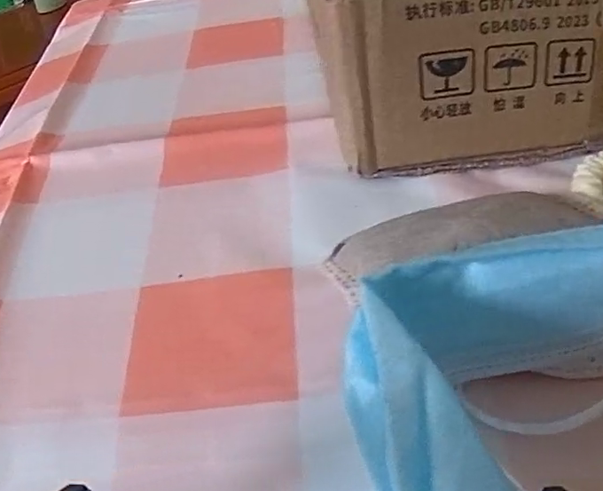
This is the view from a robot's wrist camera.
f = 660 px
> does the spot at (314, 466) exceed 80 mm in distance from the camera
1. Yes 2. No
1
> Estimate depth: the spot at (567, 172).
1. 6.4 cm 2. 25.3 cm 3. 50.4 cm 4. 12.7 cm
2
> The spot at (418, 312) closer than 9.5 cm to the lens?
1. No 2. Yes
1
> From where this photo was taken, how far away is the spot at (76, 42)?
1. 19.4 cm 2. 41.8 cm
2
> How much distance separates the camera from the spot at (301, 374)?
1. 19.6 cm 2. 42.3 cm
1
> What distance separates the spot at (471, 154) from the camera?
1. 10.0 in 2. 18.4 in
1
